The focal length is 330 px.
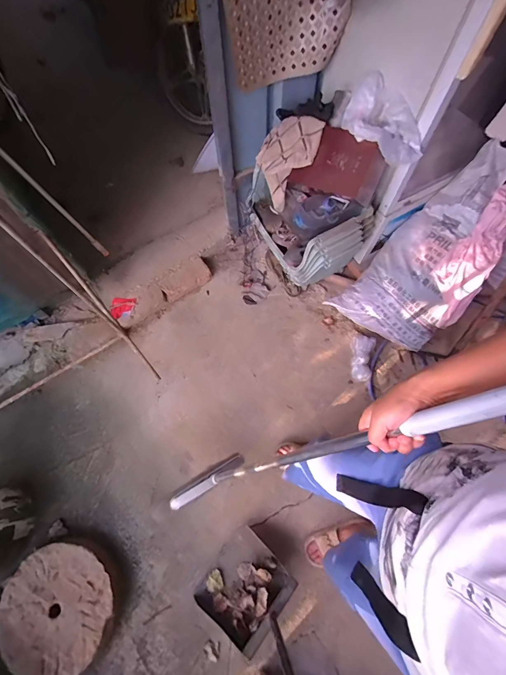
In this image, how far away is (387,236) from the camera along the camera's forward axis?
1354 millimetres

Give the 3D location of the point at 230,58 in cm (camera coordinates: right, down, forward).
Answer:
(-6.6, -83.9, 97.8)

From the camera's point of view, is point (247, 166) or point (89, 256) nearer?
point (247, 166)

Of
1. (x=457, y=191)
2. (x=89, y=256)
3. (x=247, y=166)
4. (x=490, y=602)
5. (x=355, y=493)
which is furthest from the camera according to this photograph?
(x=89, y=256)

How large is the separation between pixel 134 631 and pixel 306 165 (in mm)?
1609

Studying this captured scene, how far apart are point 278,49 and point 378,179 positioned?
0.516 metres

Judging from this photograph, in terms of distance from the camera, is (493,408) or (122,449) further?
(122,449)

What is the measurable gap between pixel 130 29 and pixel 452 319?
6.687 ft

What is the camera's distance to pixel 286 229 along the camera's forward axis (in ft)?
4.331

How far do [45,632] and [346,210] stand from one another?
1.626 metres

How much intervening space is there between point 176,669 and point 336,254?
4.820 feet

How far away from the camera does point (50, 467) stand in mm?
1223

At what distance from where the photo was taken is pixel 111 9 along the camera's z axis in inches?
62.24

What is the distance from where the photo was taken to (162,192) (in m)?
1.765

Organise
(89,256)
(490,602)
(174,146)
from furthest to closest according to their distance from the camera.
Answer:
1. (174,146)
2. (89,256)
3. (490,602)

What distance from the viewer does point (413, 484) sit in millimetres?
459

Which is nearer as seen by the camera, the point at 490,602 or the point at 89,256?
the point at 490,602

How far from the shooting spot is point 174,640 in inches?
40.85

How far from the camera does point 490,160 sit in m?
1.033

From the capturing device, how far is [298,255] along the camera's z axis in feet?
4.068

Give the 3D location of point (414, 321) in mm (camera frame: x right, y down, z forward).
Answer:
(619, -62, 1244)

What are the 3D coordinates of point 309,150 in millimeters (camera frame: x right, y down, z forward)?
(182, -601, 1044)

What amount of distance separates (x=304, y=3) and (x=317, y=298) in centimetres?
100.0
